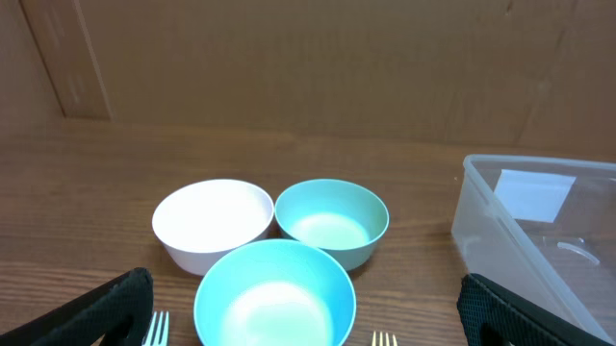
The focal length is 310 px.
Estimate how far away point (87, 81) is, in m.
0.601
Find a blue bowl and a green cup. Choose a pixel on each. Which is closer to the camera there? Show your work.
Blue bowl: at (274, 299), depth ≈ 27.9 cm
Green cup: at (332, 215), depth ≈ 38.6 cm
Comparison: 27.9 < 38.6
Closer to the camera: blue bowl
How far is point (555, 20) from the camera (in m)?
0.496
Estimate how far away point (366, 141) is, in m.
0.604
